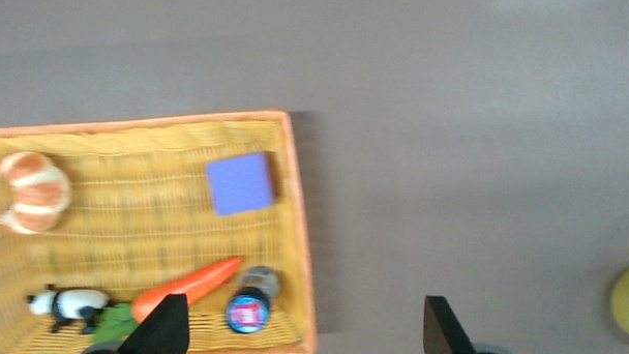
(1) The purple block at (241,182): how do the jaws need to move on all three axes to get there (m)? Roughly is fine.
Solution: Roughly 0.09 metres to the left, 0.02 metres up and 0.27 metres forward.
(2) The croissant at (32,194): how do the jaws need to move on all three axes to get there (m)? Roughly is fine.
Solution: Roughly 0.33 metres to the left, 0.01 metres up and 0.29 metres forward.
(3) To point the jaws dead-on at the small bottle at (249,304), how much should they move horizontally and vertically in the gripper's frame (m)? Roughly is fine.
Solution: To center the small bottle at (249,304) on the tool axis, the gripper moves 0.08 metres to the left and 0.11 metres down.
